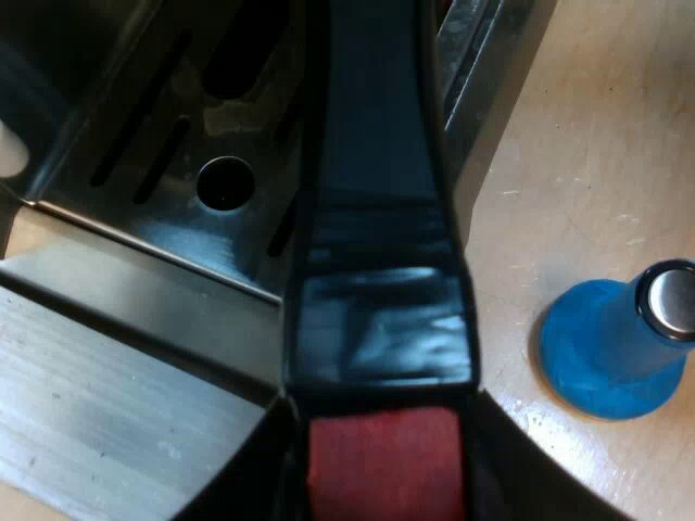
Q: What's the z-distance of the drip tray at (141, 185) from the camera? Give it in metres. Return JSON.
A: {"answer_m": 0.214}
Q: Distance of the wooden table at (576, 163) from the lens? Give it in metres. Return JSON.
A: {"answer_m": 0.272}
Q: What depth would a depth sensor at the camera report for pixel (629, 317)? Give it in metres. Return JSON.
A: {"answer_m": 0.190}
